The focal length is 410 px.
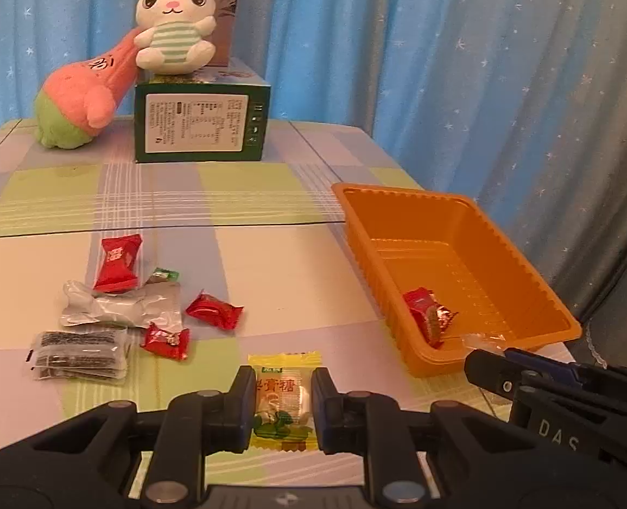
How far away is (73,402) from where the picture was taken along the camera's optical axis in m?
0.261

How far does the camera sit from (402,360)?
375 mm

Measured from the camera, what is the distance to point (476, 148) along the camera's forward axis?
1005 millimetres

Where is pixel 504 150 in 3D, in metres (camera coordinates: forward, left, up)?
(1.032, -0.539, 0.297)

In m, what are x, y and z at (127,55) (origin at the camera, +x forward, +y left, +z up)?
(0.590, 0.313, 0.352)

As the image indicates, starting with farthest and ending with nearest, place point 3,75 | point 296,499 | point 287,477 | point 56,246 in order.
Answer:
point 3,75 → point 56,246 → point 287,477 → point 296,499

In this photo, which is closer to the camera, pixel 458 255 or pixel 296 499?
pixel 296 499

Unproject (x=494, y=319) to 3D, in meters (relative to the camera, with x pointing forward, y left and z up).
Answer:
(0.453, -0.220, -0.075)

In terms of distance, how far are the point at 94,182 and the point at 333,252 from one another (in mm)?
348

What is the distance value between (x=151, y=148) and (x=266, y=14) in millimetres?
406

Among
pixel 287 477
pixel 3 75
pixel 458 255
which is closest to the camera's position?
pixel 287 477

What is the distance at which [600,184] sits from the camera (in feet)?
3.151

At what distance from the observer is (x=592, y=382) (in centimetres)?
16.3

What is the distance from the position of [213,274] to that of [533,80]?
38.27 inches

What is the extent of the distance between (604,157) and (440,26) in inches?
23.47

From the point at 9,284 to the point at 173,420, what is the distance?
0.377 m

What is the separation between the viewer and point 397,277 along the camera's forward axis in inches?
18.86

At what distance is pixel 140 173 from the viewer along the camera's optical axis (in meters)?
0.551

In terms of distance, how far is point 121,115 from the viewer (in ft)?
2.369

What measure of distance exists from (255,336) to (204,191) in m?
0.259

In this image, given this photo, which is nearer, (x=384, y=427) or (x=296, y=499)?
(x=296, y=499)

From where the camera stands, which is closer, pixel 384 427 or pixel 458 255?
pixel 384 427

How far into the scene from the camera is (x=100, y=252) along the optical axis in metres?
0.405
